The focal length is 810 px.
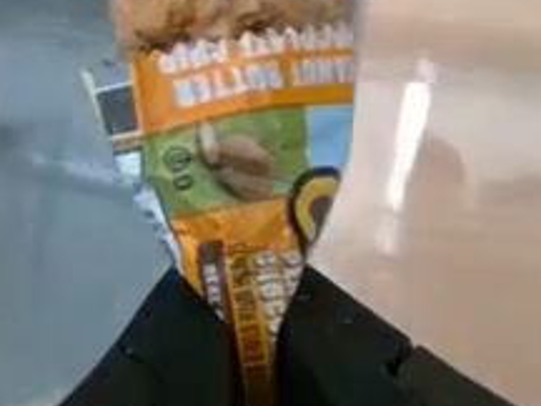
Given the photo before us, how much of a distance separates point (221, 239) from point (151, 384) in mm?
24

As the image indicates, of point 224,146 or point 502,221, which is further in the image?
point 502,221

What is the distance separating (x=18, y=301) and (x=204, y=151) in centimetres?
21.3

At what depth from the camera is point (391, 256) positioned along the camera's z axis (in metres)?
0.249

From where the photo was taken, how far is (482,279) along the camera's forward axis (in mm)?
242

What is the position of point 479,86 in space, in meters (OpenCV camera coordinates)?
(0.059, -0.034, 0.243)

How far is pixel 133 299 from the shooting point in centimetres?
26.7

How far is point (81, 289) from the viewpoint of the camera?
0.895 feet

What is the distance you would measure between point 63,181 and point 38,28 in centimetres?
5.7

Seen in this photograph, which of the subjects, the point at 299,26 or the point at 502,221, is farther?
the point at 502,221

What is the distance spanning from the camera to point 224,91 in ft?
0.287

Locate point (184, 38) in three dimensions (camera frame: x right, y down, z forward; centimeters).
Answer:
(-1.0, -1.8, 8.8)

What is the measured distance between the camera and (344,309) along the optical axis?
86mm

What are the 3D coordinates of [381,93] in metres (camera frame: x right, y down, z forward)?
(0.033, -0.033, 0.251)

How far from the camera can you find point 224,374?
0.071 metres

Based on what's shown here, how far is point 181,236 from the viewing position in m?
0.088

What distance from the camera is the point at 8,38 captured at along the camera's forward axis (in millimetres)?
283

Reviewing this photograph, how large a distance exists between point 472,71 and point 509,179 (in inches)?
1.29

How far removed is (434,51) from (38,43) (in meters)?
0.136

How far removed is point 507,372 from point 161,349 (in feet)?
0.607
